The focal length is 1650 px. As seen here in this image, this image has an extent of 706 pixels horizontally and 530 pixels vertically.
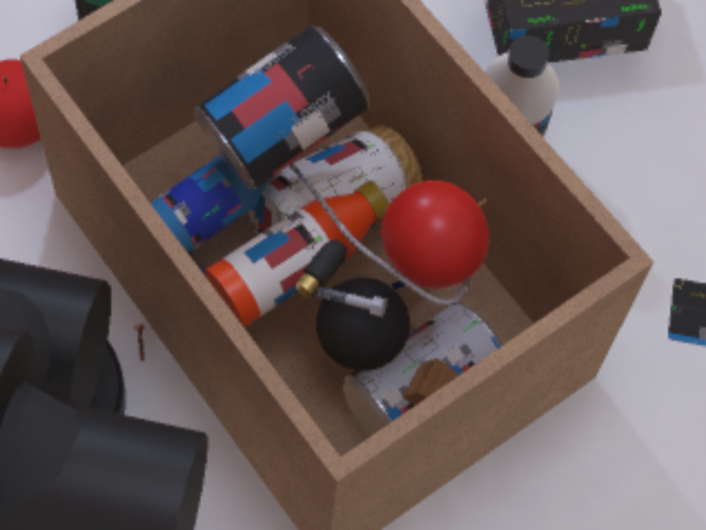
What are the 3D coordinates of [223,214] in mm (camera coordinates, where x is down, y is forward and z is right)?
(-37, 1222, -96)

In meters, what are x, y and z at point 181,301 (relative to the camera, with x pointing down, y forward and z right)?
(0.026, 1.142, -0.119)

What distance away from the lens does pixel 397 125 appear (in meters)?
1.328

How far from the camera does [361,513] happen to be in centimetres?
115.7

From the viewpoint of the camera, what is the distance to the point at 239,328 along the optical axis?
1.073m

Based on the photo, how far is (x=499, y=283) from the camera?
1333 mm

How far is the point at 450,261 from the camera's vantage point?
112.4 centimetres

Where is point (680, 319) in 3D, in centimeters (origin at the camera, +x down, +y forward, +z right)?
(4.3, 133.0, 25.8)

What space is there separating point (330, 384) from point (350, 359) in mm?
100

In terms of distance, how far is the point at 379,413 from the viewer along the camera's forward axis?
1.209 meters

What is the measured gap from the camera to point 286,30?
1.354 meters

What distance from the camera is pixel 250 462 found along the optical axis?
4.132ft

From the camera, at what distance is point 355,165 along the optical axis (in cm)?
127.0
